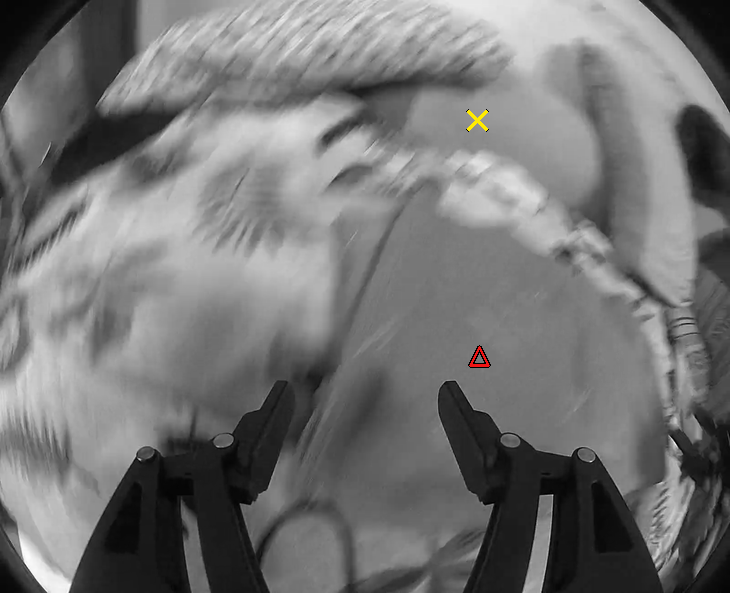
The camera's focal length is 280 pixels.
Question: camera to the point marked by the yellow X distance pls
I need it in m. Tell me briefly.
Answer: I'd estimate 0.357 m.

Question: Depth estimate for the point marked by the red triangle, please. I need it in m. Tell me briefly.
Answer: It's roughly 0.220 m from the lens.

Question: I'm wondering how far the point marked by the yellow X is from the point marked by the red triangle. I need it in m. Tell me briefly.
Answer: That's roughly 0.393 m.

